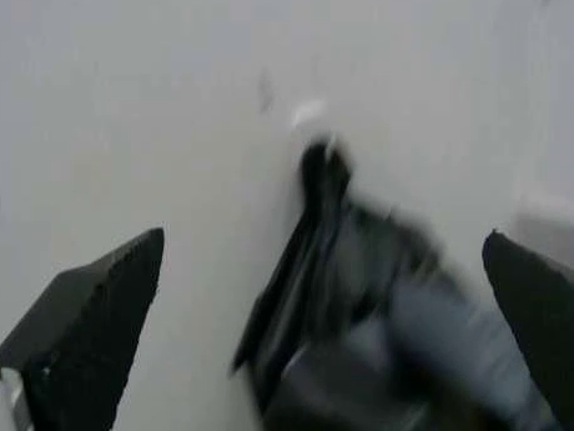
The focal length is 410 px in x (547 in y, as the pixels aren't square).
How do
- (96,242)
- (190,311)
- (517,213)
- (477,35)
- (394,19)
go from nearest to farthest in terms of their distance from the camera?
1. (96,242)
2. (190,311)
3. (394,19)
4. (477,35)
5. (517,213)

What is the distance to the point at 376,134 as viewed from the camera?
21.86 inches

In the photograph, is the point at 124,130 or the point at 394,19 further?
the point at 394,19

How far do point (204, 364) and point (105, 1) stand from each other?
29.5 centimetres

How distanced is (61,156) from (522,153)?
2.408 ft

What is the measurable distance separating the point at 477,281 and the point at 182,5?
0.592 m

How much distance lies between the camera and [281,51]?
18.38 inches

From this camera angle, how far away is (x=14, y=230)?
35.2cm

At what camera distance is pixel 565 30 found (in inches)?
29.71

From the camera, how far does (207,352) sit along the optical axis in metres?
0.465

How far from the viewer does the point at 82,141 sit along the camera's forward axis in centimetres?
37.3

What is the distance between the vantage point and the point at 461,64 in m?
0.624

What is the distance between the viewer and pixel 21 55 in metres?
0.341

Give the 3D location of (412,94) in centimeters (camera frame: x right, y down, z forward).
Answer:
(17.8, -12.8, 58.0)

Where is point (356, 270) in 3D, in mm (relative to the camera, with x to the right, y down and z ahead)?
(82, 48, 473)

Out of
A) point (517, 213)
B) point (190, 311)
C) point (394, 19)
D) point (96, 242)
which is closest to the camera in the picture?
point (96, 242)

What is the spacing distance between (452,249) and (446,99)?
0.609 ft

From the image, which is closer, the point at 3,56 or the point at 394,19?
the point at 3,56

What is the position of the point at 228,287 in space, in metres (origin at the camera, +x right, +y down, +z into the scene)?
(-0.067, 0.063, 0.470)

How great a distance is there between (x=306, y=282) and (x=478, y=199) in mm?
385

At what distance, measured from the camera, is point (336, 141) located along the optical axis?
19.71 inches

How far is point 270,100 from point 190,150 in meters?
0.103

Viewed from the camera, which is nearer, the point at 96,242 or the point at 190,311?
the point at 96,242
